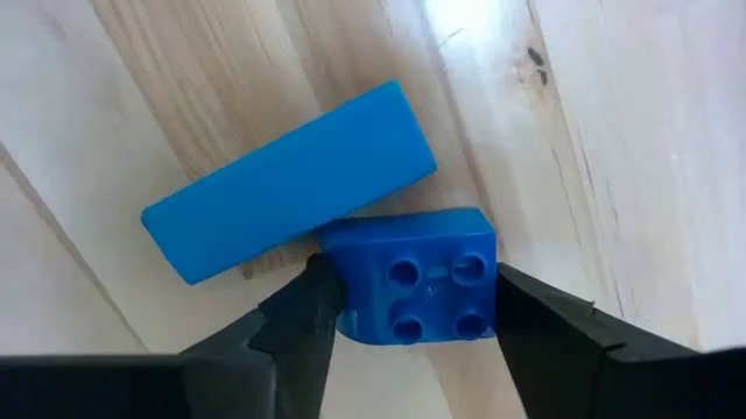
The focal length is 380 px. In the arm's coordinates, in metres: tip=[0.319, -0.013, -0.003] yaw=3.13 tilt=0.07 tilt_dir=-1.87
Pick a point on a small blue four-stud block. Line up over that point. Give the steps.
Small blue four-stud block: at (414, 291)
Spot straight below the gripper: (415, 275)
Error right in the picture ~ -0.002 m
Error up in the picture ~ 0.004 m
Picture right, in the arm's axes = (cos(yaw), sin(yaw)) = (cos(3.13), sin(3.13)) = (-1.000, 0.012)
Picture up, in the arm's axes = (-sin(yaw), cos(yaw)) = (-0.012, -1.000)
Move = error right * picture right + error up * picture up = -0.002 * (-1.000, 0.012) + 0.004 * (-0.012, -1.000) = (0.002, -0.004) m
New position = tip + move = (0.319, -0.013) + (0.002, -0.004) = (0.321, -0.017) m
Distance to move = sqrt(0.002**2 + (-0.004)**2) = 0.004 m
Lined up to begin with (within 0.02 m)? 0.004 < 0.02, so yes
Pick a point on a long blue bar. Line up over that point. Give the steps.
Long blue bar: at (286, 198)
Spot straight below the gripper: (415, 275)
Error right in the picture ~ -0.032 m
Error up in the picture ~ 0.027 m
Picture right, in the arm's axes = (cos(yaw), sin(yaw)) = (cos(3.13), sin(3.13)) = (-1.000, 0.012)
Picture up, in the arm's axes = (-sin(yaw), cos(yaw)) = (-0.012, -1.000)
Move = error right * picture right + error up * picture up = -0.032 * (-1.000, 0.012) + 0.027 * (-0.012, -1.000) = (0.032, -0.027) m
New position = tip + move = (0.319, -0.013) + (0.032, -0.027) = (0.351, -0.040) m
Distance to move = sqrt(0.032**2 + (-0.027)**2) = 0.042 m
Lined up to begin with (within 0.02 m)? 0.042 >= 0.02, so no
